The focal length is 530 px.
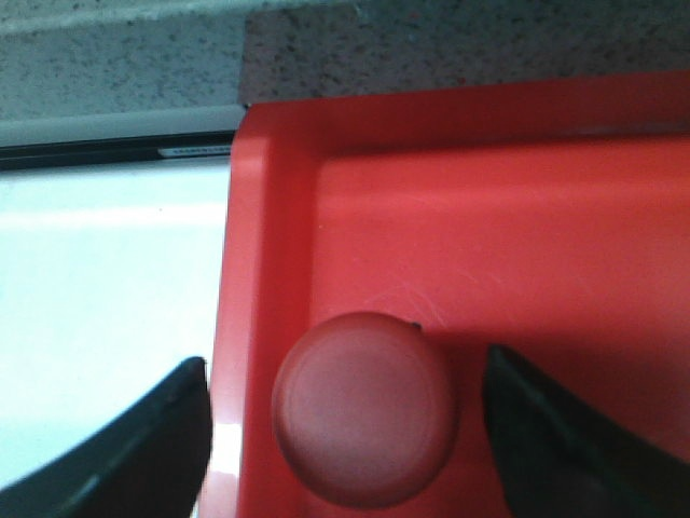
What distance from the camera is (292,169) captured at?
0.20 m

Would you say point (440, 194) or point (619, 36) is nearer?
point (619, 36)

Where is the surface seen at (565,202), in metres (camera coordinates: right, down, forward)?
(0.079, -0.016, 0.189)

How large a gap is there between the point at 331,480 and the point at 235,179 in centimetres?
11.1

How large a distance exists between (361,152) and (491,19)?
0.291 feet

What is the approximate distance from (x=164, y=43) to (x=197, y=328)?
108 mm

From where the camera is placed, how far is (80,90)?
0.16m

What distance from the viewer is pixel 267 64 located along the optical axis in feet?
0.47

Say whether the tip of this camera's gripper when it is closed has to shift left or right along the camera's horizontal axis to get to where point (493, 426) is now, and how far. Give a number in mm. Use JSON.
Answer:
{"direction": "right", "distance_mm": 29}

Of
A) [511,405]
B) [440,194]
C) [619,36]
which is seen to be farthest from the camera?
[440,194]

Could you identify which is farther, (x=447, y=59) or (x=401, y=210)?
(x=401, y=210)

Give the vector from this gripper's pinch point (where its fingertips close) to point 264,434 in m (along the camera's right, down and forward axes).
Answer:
(-0.027, 0.026, 0.049)

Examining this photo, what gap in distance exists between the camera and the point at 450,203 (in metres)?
0.20

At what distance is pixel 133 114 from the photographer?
17.4cm

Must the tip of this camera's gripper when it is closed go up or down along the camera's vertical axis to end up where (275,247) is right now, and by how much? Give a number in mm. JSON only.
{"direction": "up", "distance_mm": 32}

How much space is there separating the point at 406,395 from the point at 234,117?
138mm

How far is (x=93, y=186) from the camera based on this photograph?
9.13 inches

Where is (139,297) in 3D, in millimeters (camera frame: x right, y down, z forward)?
(-80, 20, 213)

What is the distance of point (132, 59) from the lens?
5.61 inches

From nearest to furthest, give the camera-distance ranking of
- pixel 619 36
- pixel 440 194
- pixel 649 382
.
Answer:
pixel 619 36
pixel 649 382
pixel 440 194

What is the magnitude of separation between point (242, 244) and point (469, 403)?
92mm

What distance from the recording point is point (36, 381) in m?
0.21

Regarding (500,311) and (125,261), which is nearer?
(500,311)

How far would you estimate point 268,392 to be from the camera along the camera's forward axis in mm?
170

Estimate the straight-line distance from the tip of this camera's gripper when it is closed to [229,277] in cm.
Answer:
7.3

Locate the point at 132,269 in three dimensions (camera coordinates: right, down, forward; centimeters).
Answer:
(-8.5, 0.9, 21.7)

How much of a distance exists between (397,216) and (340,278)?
32 mm
